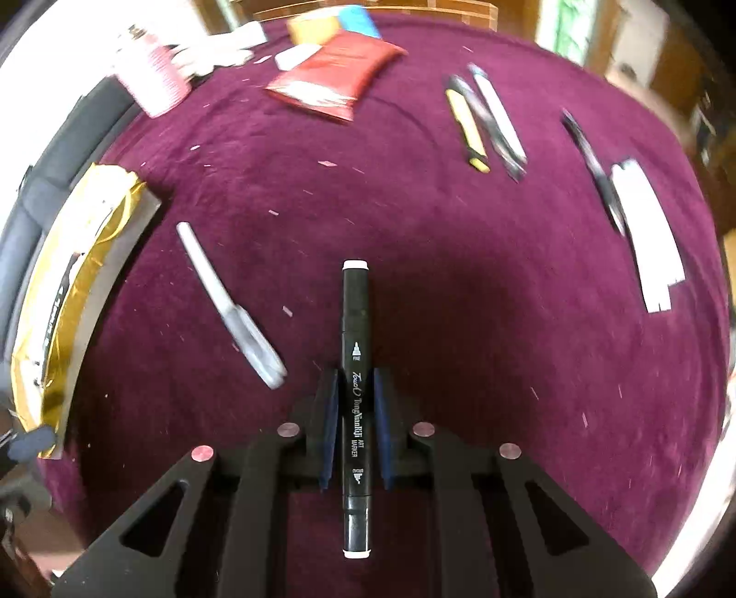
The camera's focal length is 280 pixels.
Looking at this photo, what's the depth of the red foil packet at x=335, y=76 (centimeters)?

Approximately 16.4 cm.

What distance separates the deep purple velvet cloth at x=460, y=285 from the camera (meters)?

Roughly 0.114 m from the viewpoint.

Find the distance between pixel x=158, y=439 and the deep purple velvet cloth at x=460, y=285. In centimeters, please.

It comes to 17.0 cm.

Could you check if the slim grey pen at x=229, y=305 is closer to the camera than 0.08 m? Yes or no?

No

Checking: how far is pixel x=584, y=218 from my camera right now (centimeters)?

About 11.2 cm.

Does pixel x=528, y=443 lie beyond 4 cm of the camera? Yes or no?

Yes

